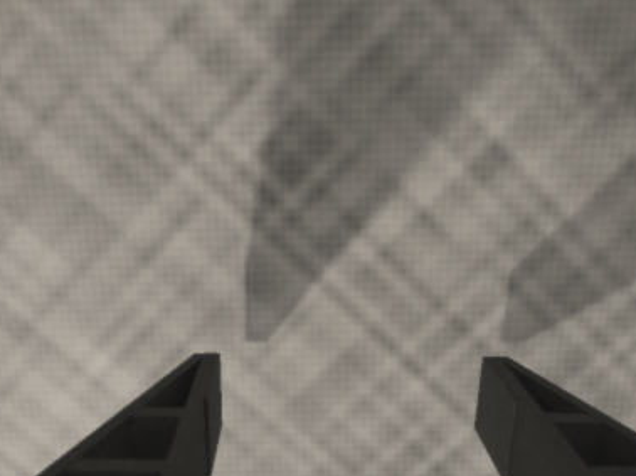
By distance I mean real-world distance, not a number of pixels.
Input: Distance from the spot at pixel column 280, row 27 to the spot at pixel column 101, row 12?
Output: about 29 mm
Input: From where this photo was taken, how far away is the spot at pixel column 280, row 27?
Output: about 93 mm
Input: Depth to the spot at pixel column 626, row 148, please.
Output: about 101 mm
Input: So how far away from us is the spot at pixel column 101, row 12 in this picture?
Output: about 91 mm
Input: What is the distance between the spot at pixel column 374, row 259 and the spot at pixel column 626, row 148, measured point to point?
Output: about 47 mm
Input: Along the viewing direction, how far away is the spot at pixel column 37, row 446?
Output: about 108 mm
Input: Tell me the distance from the viewpoint to the spot at pixel column 167, row 10.
Output: about 91 mm
Input: Give me the depth of the spot at pixel column 517, row 275.
Output: about 105 mm
